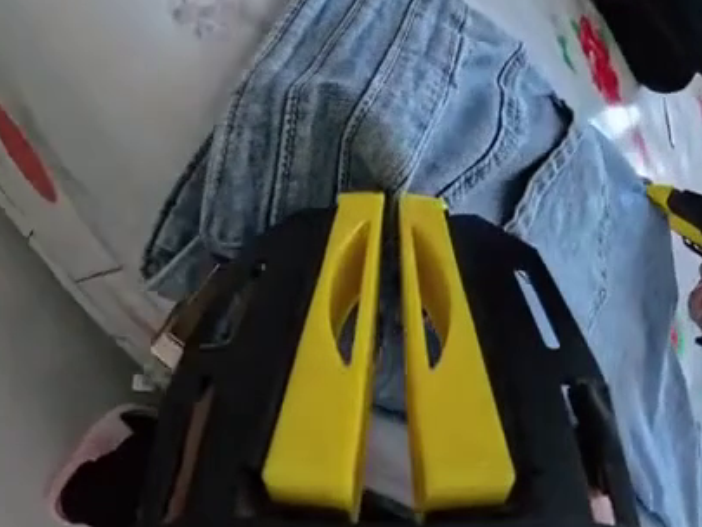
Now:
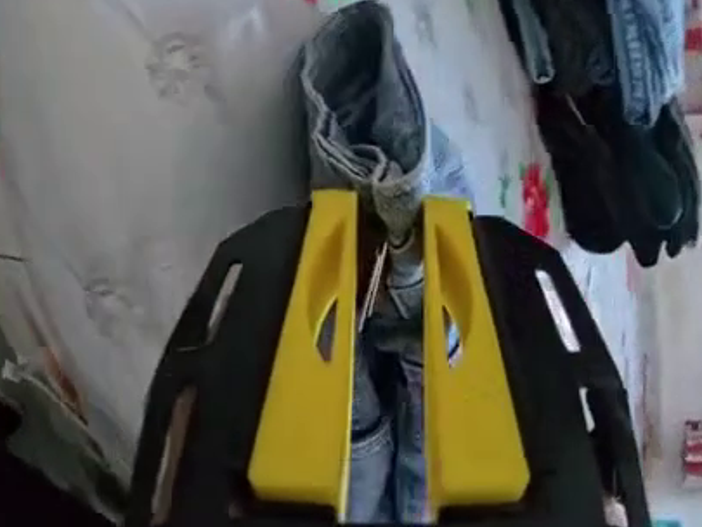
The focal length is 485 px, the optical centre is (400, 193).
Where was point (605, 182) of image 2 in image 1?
[660, 16]
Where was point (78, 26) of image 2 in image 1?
[85, 0]
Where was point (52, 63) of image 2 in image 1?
[72, 47]
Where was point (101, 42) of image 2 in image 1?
[114, 7]
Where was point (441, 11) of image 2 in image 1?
out of view
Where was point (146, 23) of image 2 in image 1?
out of view
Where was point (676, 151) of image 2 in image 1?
out of view
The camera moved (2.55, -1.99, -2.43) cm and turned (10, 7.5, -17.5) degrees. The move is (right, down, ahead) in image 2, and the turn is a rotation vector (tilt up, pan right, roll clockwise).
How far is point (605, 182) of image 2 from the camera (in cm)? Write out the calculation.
Match in image 1: (660, 16)
Lens distortion: too large to triangulate
Depth ≈ 106.7 cm
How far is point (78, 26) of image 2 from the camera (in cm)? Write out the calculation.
Match in image 1: (85, 0)
Lens distortion: too large to triangulate
Depth ≈ 24.6 cm
